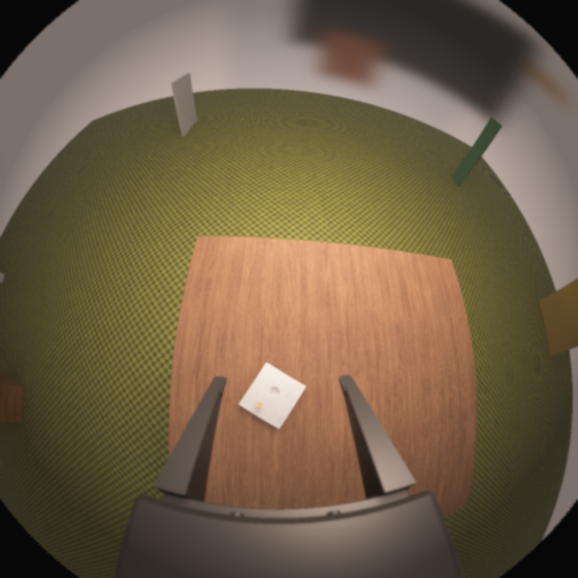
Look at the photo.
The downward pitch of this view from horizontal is 65 deg.
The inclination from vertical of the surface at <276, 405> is 90 deg.
